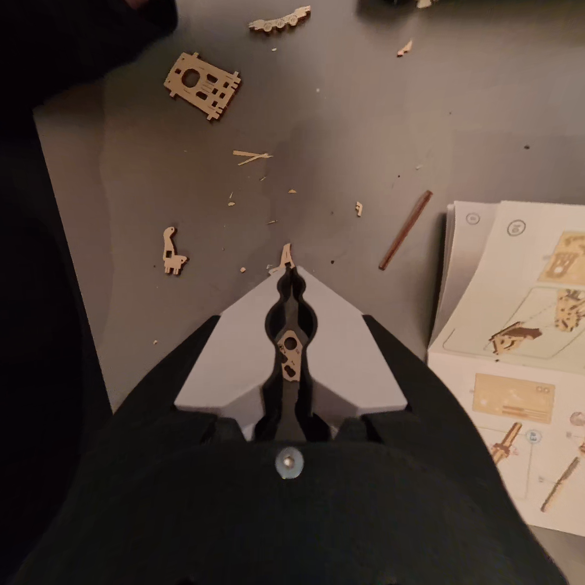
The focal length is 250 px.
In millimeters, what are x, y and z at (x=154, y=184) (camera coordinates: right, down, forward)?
(-97, -76, 173)

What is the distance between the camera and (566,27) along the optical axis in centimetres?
14.6

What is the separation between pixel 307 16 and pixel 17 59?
0.185 meters

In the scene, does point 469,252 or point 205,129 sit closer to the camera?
point 469,252

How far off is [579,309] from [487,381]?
56 mm

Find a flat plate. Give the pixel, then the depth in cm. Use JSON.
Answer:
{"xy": [290, 361], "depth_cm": 15.4}

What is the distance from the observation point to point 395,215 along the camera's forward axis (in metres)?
0.154

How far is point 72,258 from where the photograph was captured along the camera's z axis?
6.96 inches

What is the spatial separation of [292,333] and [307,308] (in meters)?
0.055

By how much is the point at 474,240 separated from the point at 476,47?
125 mm

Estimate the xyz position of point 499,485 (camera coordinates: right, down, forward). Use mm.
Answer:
(42, 39, 50)

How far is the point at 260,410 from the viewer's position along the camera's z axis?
0.239ft

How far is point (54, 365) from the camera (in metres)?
0.167

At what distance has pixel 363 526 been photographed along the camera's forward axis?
0.136 ft

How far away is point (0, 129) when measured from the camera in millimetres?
185

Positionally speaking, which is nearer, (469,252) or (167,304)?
(469,252)

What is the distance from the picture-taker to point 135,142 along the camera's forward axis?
0.575 ft
